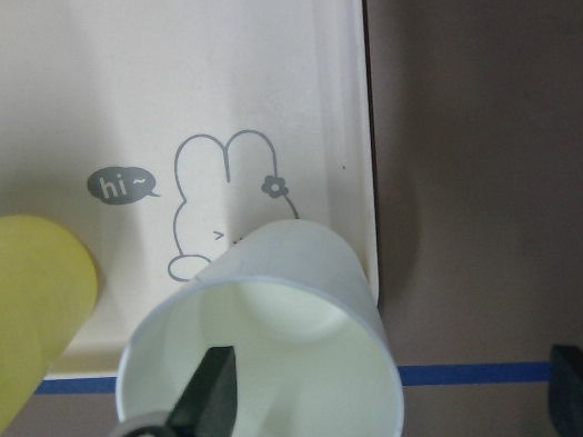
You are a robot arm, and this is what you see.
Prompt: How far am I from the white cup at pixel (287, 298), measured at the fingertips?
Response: 7.7cm

